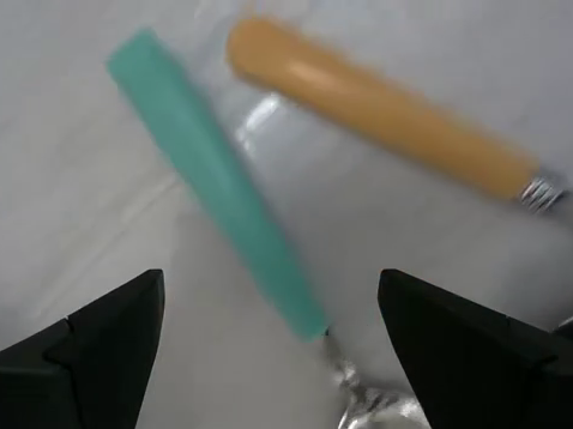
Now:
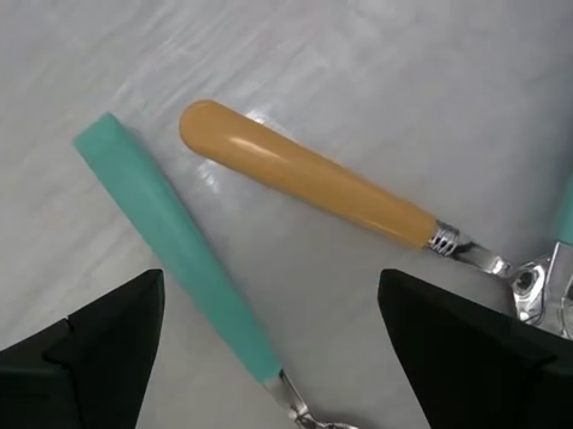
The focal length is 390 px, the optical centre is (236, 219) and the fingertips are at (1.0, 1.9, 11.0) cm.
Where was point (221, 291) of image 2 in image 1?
[266, 240]
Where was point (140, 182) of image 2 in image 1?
[182, 112]
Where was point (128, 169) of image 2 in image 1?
[168, 98]
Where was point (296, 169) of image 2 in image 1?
[362, 104]
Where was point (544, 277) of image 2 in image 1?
out of view
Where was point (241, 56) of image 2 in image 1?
out of view
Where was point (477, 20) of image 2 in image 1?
out of view
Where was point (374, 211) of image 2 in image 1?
[457, 152]
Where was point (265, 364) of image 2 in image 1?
[309, 323]
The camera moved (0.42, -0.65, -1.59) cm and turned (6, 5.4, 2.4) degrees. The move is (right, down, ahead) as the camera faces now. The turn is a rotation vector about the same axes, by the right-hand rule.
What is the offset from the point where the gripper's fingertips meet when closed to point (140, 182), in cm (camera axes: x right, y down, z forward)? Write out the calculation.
In image 1: (182, 112)
Lens distortion: small
With the camera's turn undone = (182, 112) rotated by (-6, -5.4, -2.4) degrees = (142, 156)
Shift in y = 156 − 182 = -26 px
Pixels from centre = 156 − 219 = -63 px
Depth = (focal length × move down − pixels from centre × move ahead) ÷ shift = (390 × (-0.65) − (-63) × (-1.59)) ÷ (-26) = (-253.5 − 100.17) ÷ (-26) = -353.67 ÷ (-26) = 13.6 cm
Right of the camera = (x − centre x) × depth ÷ focal length = (140 − 236) × 13.6 ÷ 390 = -3.3 cm
Down from the camera = (y − centre y) × depth ÷ focal length = (182 − 219) × 13.6 ÷ 390 = -1.3 cm
From the fingertips = (right, down, depth) − fingertips = (-3.3, -1.3, 13.6) − (1.0, 1.9, 11.0) = (-4.3, -3.2, 2.6) cm
Would closing now pinch that exact spot? no
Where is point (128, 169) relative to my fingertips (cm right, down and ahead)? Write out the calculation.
In image 1: (168, 98)
Lens distortion: small
With the camera's turn undone = (168, 98) rotated by (-6, -5.4, -2.4) degrees = (127, 143)
Shift in y = 143 − 169 = -26 px
Pixels from centre = 143 − 219 = -76 px
Depth = (focal length × move down − pixels from centre × move ahead) ÷ shift = (390 × (-0.65) − (-76) × (-1.59)) ÷ (-26) = (-253.5 − 120.84) ÷ (-26) = -374.34 ÷ (-26) = 14.4 cm
Right of the camera = (x − centre x) × depth ÷ focal length = (128 − 236) × 14.4 ÷ 390 = -4.0 cm
Down from the camera = (y − centre y) × depth ÷ focal length = (169 − 219) × 14.4 ÷ 390 = -1.8 cm
From the fingertips = (right, down, depth) − fingertips = (-4.0, -1.8, 14.4) − (1.0, 1.9, 11.0) = (-5.0, -3.7, 3.4) cm
Would closing now pinch that exact spot? no
